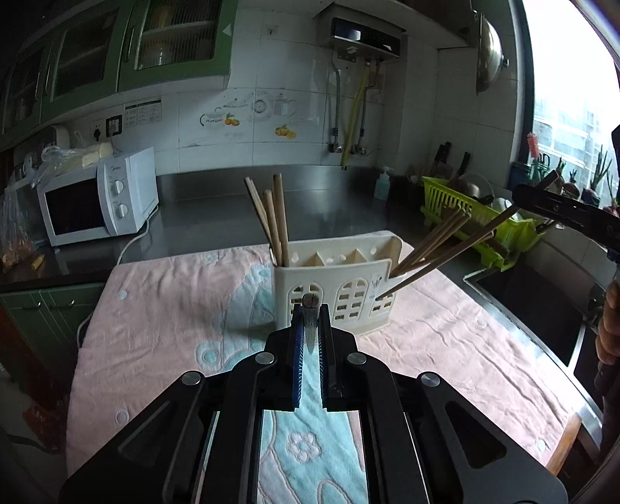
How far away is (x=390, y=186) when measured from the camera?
1086mm

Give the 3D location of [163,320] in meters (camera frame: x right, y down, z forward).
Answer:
(-0.252, 0.117, 0.336)

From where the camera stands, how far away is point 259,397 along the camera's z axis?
6.4 cm

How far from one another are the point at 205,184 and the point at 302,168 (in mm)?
448

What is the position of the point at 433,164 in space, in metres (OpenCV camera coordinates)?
(0.630, -0.447, 1.078)

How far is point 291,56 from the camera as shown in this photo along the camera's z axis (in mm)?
786

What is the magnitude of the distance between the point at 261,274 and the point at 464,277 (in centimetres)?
52.9

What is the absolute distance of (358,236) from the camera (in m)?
0.344

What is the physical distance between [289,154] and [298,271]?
0.897m

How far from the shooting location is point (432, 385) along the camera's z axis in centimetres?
6.0

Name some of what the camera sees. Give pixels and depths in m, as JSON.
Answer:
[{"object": "white holder", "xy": [333, 280], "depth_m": 0.280}]

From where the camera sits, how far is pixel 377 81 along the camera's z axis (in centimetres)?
94.9

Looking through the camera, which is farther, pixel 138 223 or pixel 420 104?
pixel 420 104

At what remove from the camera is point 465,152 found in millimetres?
870

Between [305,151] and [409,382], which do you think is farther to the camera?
[305,151]

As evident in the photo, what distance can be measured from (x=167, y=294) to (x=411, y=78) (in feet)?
4.149

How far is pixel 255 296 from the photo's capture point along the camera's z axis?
423 mm

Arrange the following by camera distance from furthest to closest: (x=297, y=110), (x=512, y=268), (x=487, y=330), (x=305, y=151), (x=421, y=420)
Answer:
(x=305, y=151) > (x=297, y=110) > (x=512, y=268) > (x=487, y=330) > (x=421, y=420)
